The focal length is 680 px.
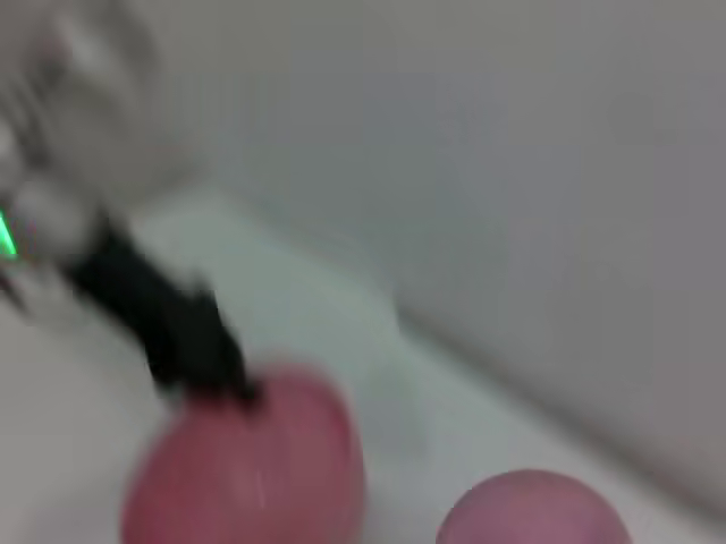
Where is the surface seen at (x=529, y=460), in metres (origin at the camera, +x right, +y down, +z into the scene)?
(0.120, 0.142, 0.524)

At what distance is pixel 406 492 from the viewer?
50.7 cm

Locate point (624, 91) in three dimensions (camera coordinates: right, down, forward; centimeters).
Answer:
(15.7, -11.3, 42.9)

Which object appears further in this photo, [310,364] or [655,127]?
[310,364]

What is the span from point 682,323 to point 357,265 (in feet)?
1.094

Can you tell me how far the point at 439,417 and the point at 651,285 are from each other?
193mm

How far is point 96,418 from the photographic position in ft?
1.929

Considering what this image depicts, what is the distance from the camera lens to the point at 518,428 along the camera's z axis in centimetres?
54.8

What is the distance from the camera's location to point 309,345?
0.635m

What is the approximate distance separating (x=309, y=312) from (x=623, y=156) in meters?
0.334

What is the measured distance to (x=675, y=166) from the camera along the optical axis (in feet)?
1.409

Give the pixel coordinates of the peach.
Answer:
[533, 511]

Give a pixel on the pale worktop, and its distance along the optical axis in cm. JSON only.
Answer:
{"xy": [319, 319], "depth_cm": 66.2}

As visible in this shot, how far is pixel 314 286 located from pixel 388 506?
0.264 meters

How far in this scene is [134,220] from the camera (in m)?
0.827

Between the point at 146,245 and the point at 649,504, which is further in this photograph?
the point at 146,245

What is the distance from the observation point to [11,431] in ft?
1.928

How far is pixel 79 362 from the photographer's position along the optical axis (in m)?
0.644

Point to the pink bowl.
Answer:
(244, 469)

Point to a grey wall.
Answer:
(511,170)

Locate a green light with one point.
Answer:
(7, 235)
